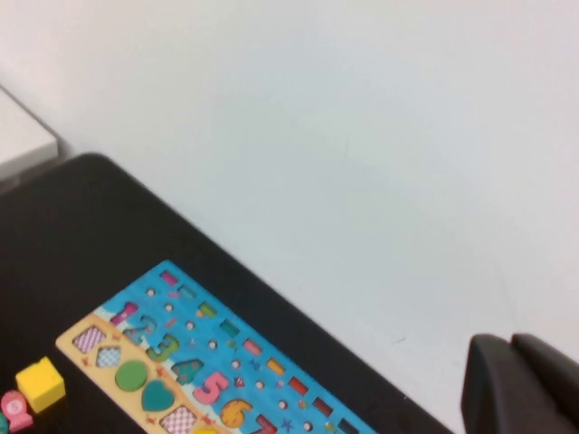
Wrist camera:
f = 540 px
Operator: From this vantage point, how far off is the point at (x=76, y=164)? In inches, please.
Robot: Around 31.3 in
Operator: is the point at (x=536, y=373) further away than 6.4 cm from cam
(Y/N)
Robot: Y
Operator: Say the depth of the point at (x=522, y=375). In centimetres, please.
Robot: Around 9.3 cm
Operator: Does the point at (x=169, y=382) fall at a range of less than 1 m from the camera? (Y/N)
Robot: Y
